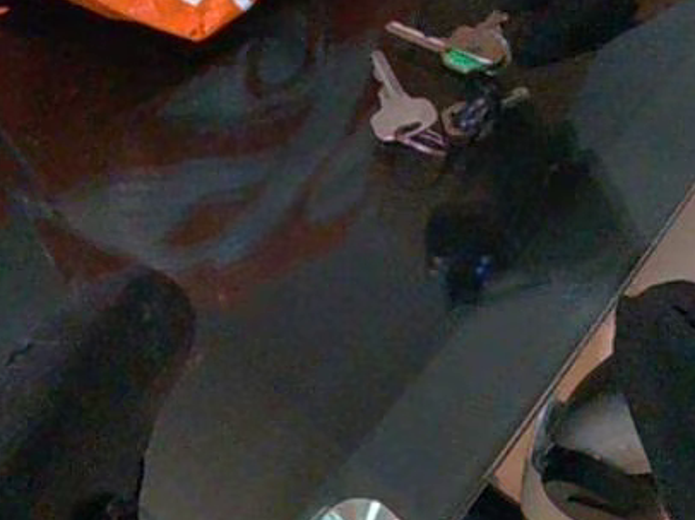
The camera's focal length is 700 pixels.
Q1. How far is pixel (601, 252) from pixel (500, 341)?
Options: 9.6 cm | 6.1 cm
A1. 6.1 cm

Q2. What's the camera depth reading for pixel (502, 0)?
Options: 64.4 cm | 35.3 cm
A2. 35.3 cm

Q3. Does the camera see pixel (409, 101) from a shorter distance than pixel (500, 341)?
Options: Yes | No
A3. No

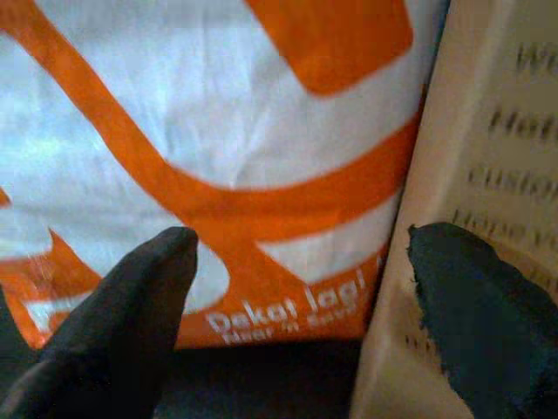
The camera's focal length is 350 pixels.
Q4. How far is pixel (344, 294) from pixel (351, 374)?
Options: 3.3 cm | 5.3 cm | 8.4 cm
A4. 8.4 cm

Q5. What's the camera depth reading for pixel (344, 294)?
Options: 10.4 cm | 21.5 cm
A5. 21.5 cm

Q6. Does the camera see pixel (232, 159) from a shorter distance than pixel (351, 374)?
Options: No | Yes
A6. Yes

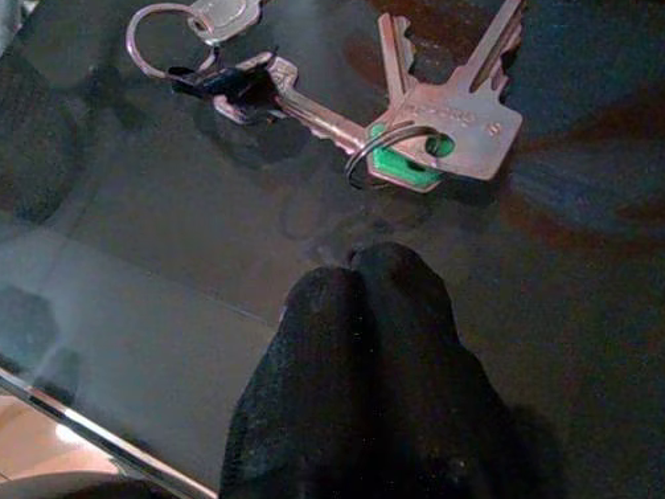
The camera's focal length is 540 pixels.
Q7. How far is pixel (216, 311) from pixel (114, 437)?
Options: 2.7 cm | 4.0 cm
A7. 4.0 cm

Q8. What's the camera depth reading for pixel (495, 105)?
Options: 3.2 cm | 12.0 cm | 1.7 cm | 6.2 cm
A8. 12.0 cm

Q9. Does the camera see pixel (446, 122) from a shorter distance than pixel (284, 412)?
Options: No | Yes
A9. No

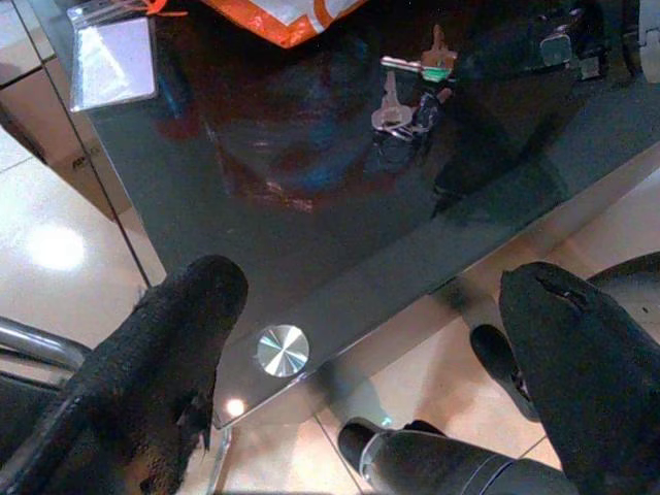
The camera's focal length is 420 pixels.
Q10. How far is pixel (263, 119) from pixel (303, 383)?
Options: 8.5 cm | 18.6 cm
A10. 18.6 cm

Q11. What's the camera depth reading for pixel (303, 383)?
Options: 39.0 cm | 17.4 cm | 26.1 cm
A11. 26.1 cm

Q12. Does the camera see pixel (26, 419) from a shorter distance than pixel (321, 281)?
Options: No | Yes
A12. No

